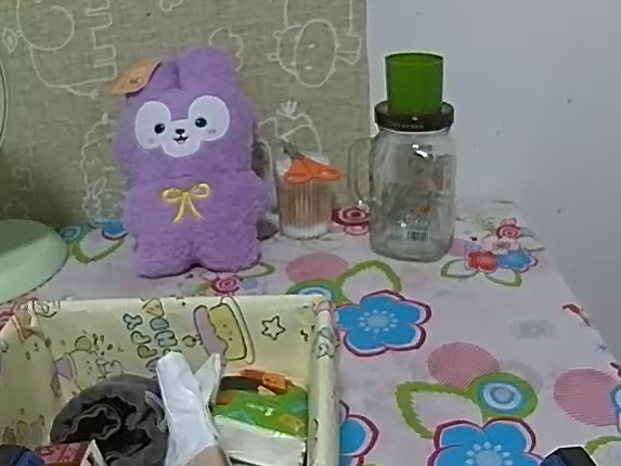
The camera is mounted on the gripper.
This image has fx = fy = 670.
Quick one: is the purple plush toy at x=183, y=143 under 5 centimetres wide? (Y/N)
N
